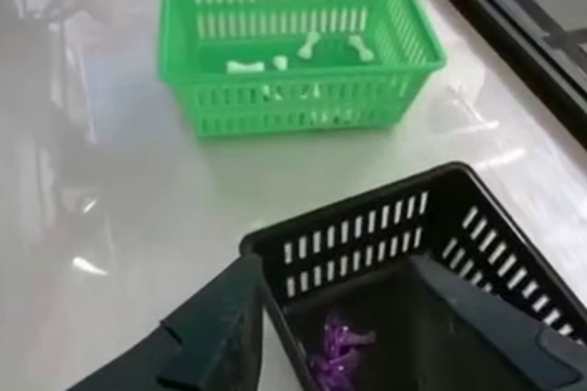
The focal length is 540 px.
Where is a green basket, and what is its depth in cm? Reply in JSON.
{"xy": [298, 40], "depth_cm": 37.2}
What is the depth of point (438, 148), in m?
0.33
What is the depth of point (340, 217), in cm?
23.2
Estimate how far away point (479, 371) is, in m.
0.07
